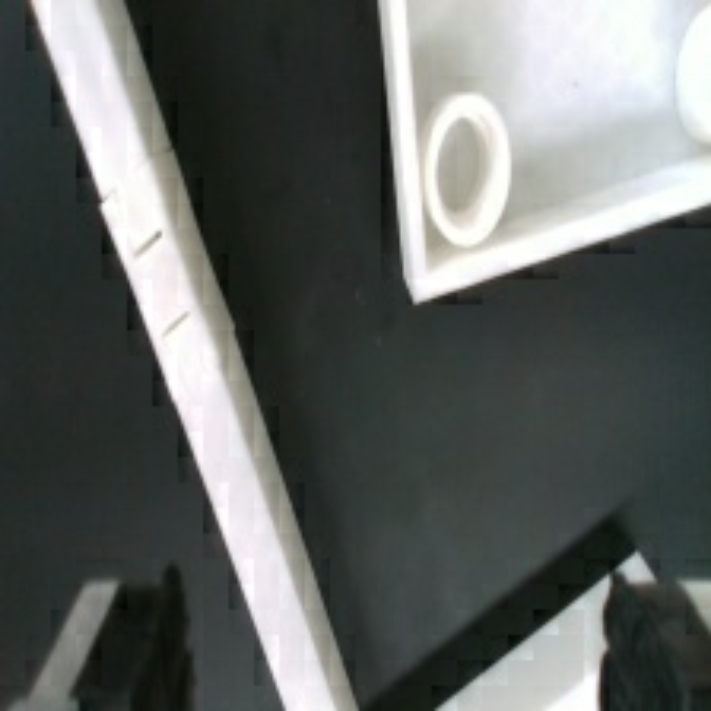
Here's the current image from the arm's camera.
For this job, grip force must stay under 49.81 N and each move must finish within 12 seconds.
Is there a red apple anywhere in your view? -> No, there isn't one.
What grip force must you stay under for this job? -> The grip force must stay under 49.81 N.
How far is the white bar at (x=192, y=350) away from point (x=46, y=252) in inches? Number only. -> 3.0
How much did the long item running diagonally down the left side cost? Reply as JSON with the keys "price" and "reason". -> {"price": null, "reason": "The price can't be told from the photo."}
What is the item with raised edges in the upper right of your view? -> It is a white, shallow tray-like container.
